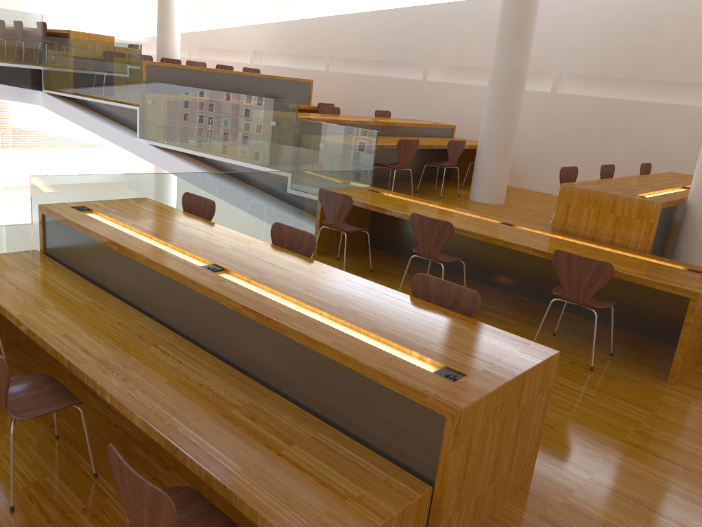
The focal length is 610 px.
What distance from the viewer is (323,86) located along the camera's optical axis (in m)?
11.3

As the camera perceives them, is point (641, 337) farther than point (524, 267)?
No

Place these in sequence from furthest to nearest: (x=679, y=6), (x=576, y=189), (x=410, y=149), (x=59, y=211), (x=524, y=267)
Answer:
(x=679, y=6) → (x=410, y=149) → (x=524, y=267) → (x=576, y=189) → (x=59, y=211)

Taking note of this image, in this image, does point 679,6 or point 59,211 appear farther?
point 679,6

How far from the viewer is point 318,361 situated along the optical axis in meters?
2.35

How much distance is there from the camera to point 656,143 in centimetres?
767

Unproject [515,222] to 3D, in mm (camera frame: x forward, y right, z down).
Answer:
(5058, 1366, -339)

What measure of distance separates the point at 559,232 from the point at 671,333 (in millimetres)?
1091

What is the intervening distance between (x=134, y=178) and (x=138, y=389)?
2.36 m

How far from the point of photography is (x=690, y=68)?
7.31 m

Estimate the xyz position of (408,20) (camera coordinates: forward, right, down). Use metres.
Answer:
(9.86, 0.93, -3.94)

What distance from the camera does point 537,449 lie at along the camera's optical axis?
2.59 meters

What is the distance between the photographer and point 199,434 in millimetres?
2179

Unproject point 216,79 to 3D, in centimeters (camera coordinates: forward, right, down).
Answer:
(900, -199, -271)

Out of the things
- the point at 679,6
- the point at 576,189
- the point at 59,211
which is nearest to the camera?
the point at 59,211

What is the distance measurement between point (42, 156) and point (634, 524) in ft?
48.7

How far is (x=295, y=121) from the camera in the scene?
6590mm

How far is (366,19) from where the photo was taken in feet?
34.2

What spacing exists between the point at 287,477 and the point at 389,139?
5769 mm

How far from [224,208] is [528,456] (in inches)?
129

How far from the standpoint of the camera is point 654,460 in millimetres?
2887

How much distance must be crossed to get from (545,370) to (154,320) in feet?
6.34

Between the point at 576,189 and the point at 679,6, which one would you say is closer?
the point at 576,189
